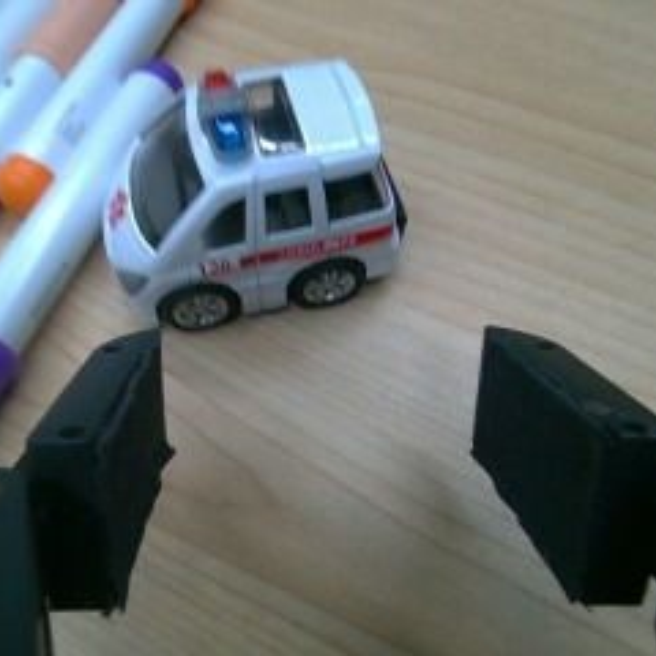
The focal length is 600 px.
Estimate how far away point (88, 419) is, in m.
0.068
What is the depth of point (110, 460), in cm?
6.6
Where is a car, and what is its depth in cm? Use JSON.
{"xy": [258, 192], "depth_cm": 10.5}
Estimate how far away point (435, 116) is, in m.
0.167
